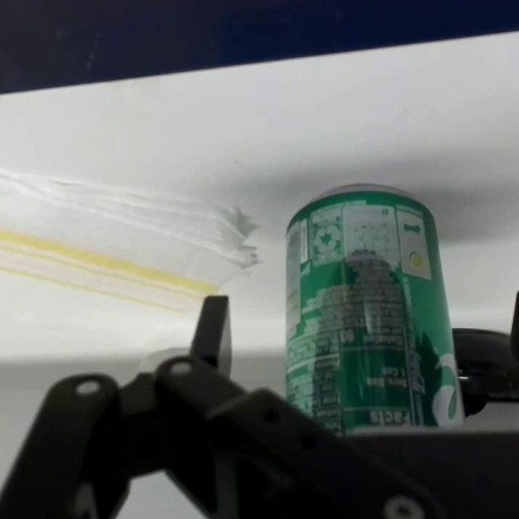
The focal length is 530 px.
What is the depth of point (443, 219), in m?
0.21
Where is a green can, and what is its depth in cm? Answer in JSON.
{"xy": [365, 311], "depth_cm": 16.6}
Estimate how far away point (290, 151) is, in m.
0.17
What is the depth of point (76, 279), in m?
0.26
